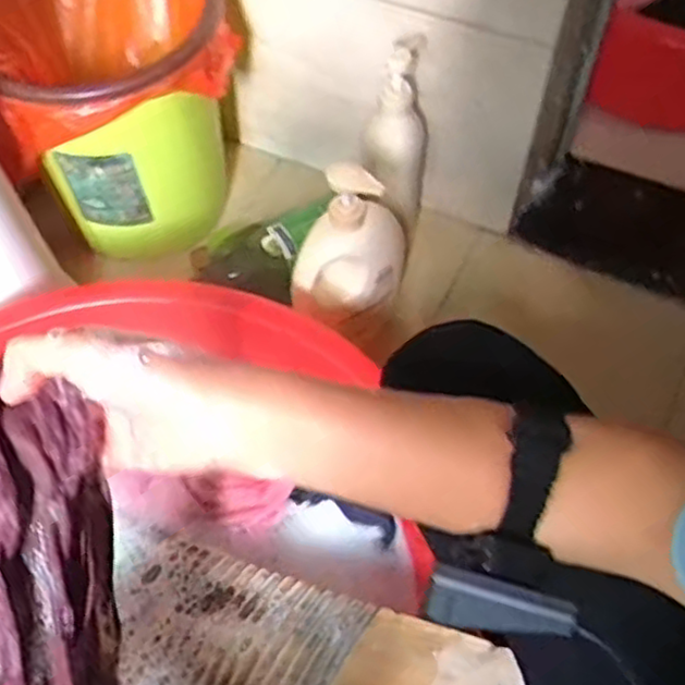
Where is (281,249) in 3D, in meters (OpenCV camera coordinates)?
(-0.068, -0.101, 0.872)

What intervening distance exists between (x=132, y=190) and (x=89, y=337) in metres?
0.584

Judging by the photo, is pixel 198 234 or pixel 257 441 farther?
pixel 198 234

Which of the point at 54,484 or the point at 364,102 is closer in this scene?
the point at 54,484

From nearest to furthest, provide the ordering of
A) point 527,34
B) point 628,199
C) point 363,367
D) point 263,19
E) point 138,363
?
point 138,363 < point 363,367 < point 527,34 < point 263,19 < point 628,199

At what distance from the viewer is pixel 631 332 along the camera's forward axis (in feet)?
3.080

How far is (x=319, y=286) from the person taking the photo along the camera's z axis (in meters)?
0.823

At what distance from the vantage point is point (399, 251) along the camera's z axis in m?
0.843

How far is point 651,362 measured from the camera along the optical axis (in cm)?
93.8

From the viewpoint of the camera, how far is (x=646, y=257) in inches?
41.77

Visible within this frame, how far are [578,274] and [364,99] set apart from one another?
0.342 meters

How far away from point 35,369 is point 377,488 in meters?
0.164

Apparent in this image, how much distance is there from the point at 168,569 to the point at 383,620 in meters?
0.203

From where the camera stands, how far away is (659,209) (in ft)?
3.369

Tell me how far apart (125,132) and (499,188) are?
0.444 metres

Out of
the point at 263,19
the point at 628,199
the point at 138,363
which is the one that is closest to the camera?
the point at 138,363

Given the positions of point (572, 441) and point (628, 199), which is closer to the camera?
point (572, 441)

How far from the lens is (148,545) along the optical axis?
0.673m

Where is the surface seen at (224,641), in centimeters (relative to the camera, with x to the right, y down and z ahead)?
(-9.5, 24.3, 60.1)

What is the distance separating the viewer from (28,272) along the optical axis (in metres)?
0.831

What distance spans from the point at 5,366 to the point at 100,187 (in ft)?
1.890

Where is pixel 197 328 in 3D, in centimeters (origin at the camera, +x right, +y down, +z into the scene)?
(-13.8, -1.2, 73.8)

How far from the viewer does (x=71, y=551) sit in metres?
0.378
